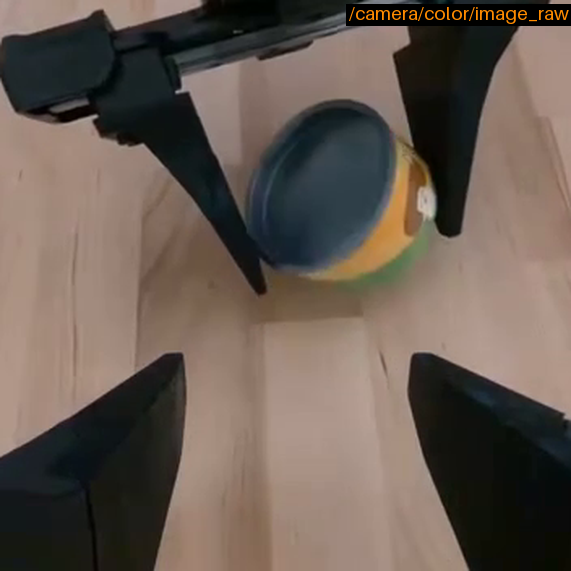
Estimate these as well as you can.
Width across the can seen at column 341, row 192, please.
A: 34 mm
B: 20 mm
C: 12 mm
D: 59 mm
D
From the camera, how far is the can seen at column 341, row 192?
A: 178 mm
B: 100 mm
A
